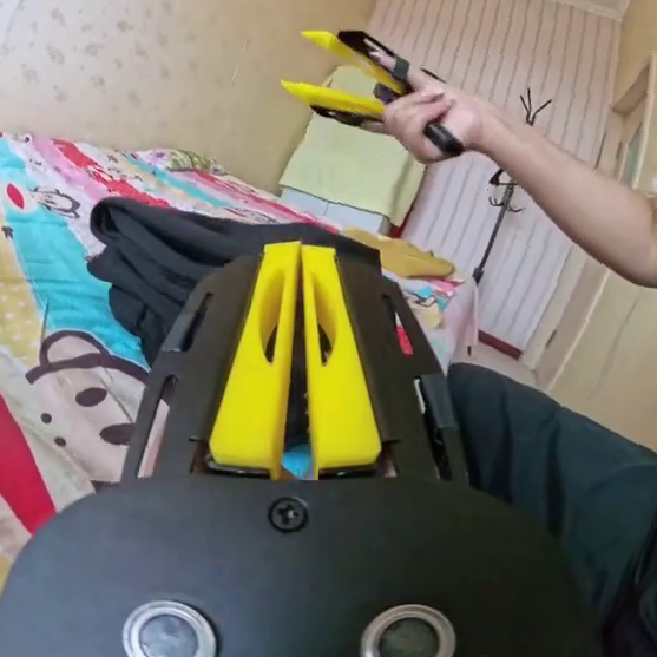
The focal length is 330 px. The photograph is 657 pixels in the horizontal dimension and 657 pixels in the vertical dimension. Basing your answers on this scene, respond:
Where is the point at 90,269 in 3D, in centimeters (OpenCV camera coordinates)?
(-24.6, -5.0, 28.5)

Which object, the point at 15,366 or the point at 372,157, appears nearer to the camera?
the point at 15,366

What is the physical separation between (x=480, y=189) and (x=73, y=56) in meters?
2.961

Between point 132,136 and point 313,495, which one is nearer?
point 313,495

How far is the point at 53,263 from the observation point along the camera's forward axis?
338 millimetres

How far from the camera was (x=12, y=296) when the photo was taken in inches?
9.56

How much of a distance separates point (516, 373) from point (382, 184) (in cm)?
183.5

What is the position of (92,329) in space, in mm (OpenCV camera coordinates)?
(-230, 11, 279)

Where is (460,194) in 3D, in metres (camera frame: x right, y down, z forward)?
(1.160, -1.105, 2.576)

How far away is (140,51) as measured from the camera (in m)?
1.103

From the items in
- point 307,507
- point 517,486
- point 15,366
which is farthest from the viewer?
point 517,486

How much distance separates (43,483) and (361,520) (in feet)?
0.635

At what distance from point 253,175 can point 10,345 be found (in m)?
2.456

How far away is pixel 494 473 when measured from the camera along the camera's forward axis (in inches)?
16.88

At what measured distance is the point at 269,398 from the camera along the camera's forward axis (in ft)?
0.244

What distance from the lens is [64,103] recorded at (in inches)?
38.41

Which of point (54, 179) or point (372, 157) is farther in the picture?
point (372, 157)

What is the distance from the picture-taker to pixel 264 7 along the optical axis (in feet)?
4.824

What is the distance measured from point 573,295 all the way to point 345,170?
2103 millimetres

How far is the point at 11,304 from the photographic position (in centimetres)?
23.3

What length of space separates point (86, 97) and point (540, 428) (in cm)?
198.8

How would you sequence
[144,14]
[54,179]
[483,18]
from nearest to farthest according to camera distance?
[54,179] → [144,14] → [483,18]

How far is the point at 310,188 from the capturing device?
8.276ft
